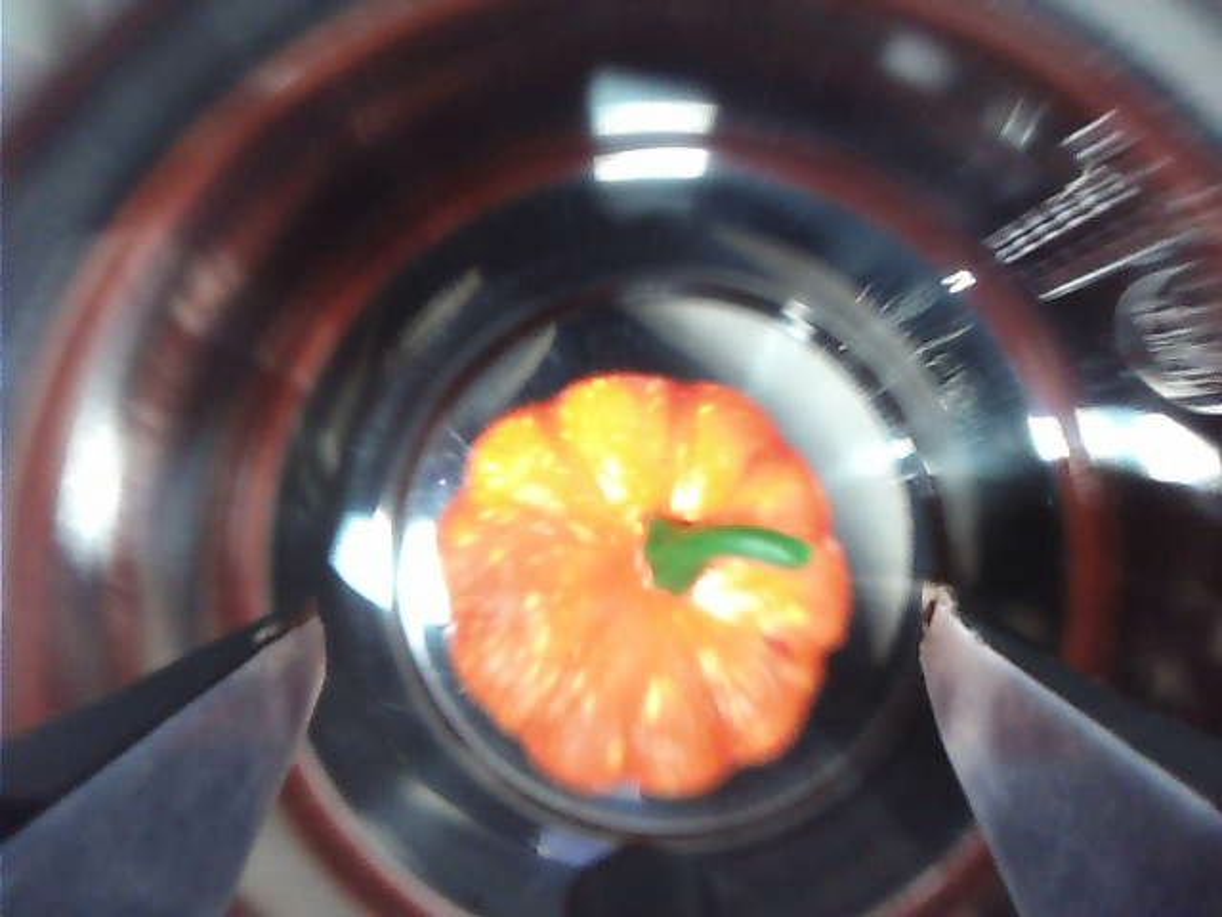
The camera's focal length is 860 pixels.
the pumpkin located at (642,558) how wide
Looks like 6.8 cm.
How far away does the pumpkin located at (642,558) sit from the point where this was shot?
I'd say 14.5 cm.
